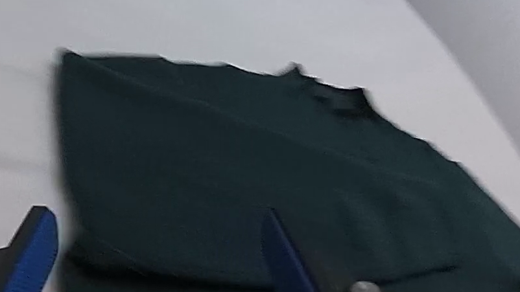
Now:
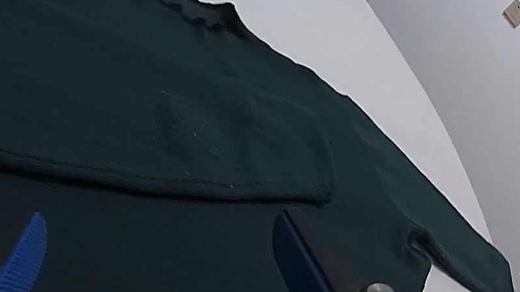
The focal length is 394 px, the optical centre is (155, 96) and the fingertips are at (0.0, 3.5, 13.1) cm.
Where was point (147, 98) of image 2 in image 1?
[328, 198]
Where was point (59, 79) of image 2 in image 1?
[264, 193]
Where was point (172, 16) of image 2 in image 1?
[319, 109]
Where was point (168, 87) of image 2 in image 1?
[339, 185]
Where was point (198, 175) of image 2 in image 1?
[375, 263]
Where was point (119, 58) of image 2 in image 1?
[300, 163]
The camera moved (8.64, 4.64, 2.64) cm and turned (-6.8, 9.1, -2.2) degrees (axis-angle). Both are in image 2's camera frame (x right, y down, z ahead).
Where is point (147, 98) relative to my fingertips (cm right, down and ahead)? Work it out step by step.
Same point in image 1: (328, 198)
Lens distortion: too large to triangulate
Estimated depth ≈ 25.9 cm
Right of the camera = (x − centre x) × depth / focal length = (147 − 155) × 25.9 / 394 = -0.5 cm
Down from the camera = (y − centre y) × depth / focal length = (98 − 96) × 25.9 / 394 = 0.1 cm
Offset = (right, down, depth) − fingertips = (-0.5, 0.1, 25.9) − (0.0, 3.5, 13.1) = (-0.5, -3.4, 12.8) cm
Between the fingers? no
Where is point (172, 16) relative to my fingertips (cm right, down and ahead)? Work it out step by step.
Same point in image 1: (319, 109)
Lens distortion: too large to triangulate
Estimated depth ≈ 34.4 cm
Right of the camera = (x − centre x) × depth / focal length = (172 − 155) × 34.4 / 394 = 1.5 cm
Down from the camera = (y − centre y) × depth / focal length = (16 − 96) × 34.4 / 394 = -7.0 cm
Offset = (right, down, depth) − fingertips = (1.5, -7.0, 34.4) − (0.0, 3.5, 13.1) = (1.5, -10.5, 21.3) cm
Between the fingers? no
